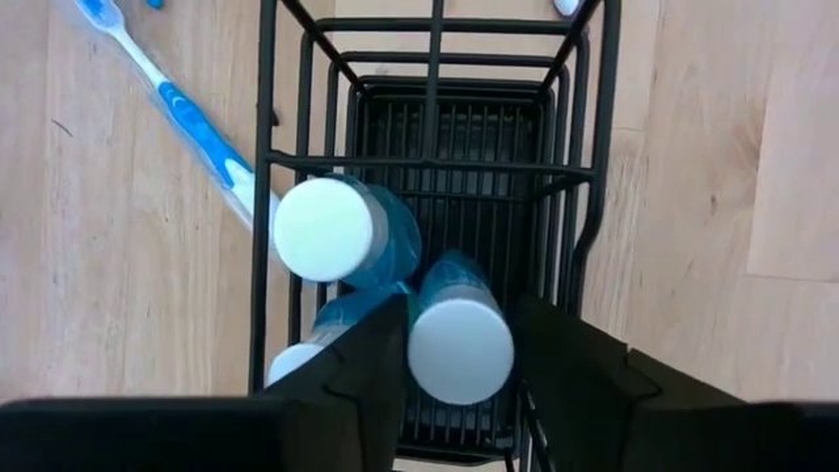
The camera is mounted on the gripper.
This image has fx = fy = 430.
> If the camera focused exactly on the toothbrush @ [231, 171], would the white cap @ [462, 354] be blurred because it lies behind the focus or in front of the focus?
a. behind the focus
b. in front of the focus
b
> If someone said the camera shows the toothbrush @ [231, 171] on the gripper's left, would you disagree or agree?
a. disagree
b. agree
b
> To drag a selection box from the center of the toothbrush @ [231, 171] to the center of the white cap @ [462, 354] in top-origin pixel coordinates, would the y displacement be negative or positive?
a. positive
b. negative
a
> Would tapping the toothbrush @ [231, 171] from the right move it closer to the middle of the image?
a. no
b. yes
a
